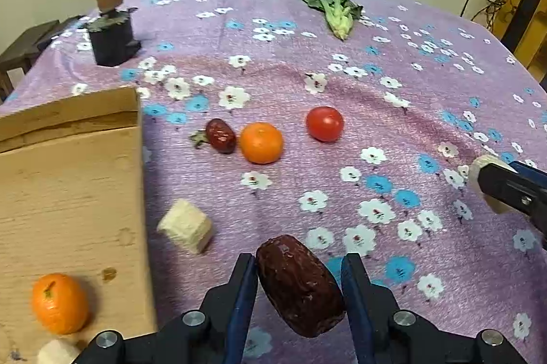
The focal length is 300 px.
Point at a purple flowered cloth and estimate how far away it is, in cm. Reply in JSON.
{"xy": [410, 119], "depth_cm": 27.2}
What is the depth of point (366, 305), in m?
0.09
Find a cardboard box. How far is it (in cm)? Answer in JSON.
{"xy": [46, 197], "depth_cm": 17.2}
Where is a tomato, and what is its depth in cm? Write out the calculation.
Position in the image: (324, 124)
Endpoints: (305, 124), (344, 124)
Size in pixels = 344 - 305 = 39 px
Real size ≈ 3.2 cm
Distance from the camera = focal length * real size / size in pixels = 300 * 3.2 / 39 = 24.6 cm
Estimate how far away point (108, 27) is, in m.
0.25
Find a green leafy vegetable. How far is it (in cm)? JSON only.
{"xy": [336, 10], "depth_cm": 40.2}
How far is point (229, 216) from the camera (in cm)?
19.8
